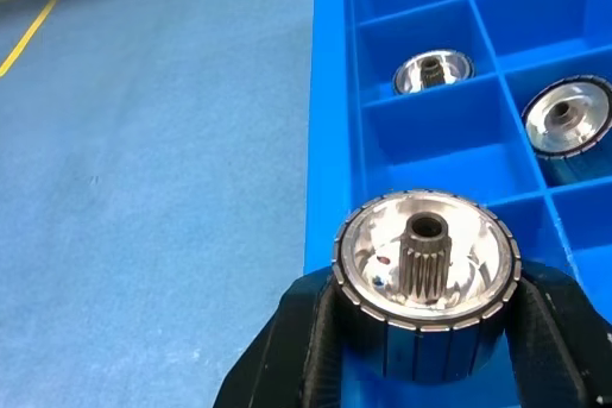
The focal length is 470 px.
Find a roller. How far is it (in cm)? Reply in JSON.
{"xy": [426, 280], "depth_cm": 8.9}
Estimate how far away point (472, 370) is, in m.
0.095
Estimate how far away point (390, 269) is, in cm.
9.3
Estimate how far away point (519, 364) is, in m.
0.089
